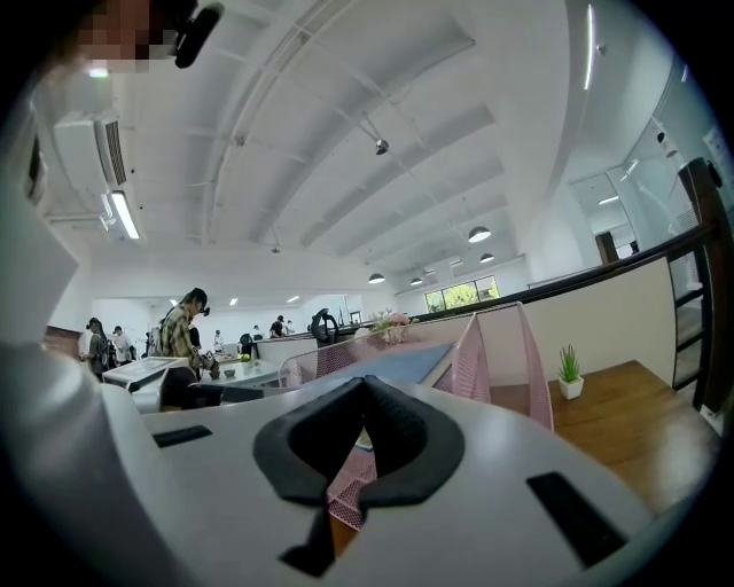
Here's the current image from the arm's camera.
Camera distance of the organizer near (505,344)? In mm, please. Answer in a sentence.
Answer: The organizer near (505,344) is at a depth of 435 mm.
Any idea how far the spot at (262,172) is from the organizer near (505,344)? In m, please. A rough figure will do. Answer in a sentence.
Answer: The spot at (262,172) and the organizer near (505,344) sit about 3.50 m from each other.
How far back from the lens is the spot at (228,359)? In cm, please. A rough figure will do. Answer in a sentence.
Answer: In camera coordinates, the spot at (228,359) has a depth of 243 cm.
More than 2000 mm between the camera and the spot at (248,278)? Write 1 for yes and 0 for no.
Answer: 1
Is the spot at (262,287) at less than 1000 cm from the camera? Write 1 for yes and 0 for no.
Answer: 1
